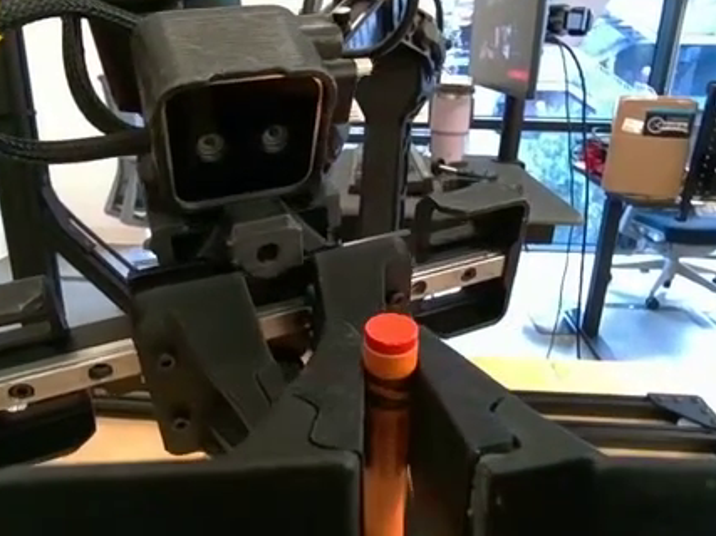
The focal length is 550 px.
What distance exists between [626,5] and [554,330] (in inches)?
80.86

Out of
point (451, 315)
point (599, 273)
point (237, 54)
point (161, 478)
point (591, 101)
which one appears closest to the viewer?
point (161, 478)

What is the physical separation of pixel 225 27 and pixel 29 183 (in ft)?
1.512

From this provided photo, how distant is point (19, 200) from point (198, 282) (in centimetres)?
47.8

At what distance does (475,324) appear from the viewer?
8.38 inches

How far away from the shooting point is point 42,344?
5.99 inches

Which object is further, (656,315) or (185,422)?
(656,315)

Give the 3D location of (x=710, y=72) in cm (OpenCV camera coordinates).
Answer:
(214.2, -119.0, 331.5)

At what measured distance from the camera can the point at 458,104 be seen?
4.054 feet

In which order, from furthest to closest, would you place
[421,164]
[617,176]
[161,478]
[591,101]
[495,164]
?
[591,101], [617,176], [495,164], [421,164], [161,478]

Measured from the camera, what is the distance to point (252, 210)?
0.165 meters

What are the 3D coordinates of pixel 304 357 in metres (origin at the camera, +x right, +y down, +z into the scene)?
(-0.018, 0.029, 0.178)

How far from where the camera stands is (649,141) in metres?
2.050

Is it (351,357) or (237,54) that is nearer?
(351,357)

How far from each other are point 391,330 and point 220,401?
79mm

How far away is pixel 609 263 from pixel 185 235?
2681mm

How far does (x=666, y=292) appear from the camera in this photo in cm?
319.5

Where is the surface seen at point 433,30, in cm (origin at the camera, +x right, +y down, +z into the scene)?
(6.5, -20.5, 46.5)

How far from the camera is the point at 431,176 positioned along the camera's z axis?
1.066 metres

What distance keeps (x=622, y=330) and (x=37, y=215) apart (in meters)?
2.778

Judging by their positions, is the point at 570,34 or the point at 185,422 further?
the point at 570,34

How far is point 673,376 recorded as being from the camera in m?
0.715

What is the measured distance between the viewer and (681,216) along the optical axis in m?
2.127
